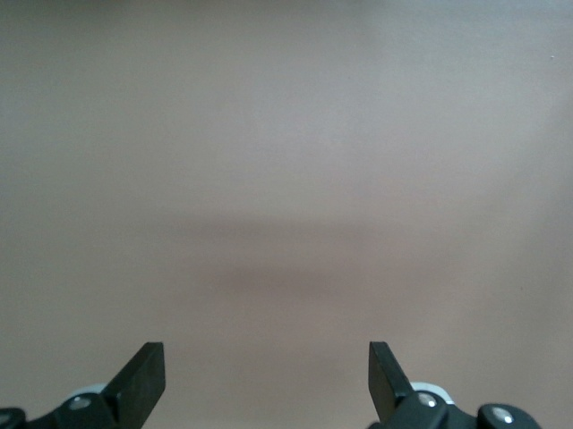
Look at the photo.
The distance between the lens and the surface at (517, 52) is 50.2cm.
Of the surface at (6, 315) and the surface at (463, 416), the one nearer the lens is the surface at (463, 416).
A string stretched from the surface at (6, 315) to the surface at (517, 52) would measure 89.4cm.
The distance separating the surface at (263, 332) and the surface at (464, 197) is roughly 38.4cm.
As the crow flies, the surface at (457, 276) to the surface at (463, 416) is 50.2cm.
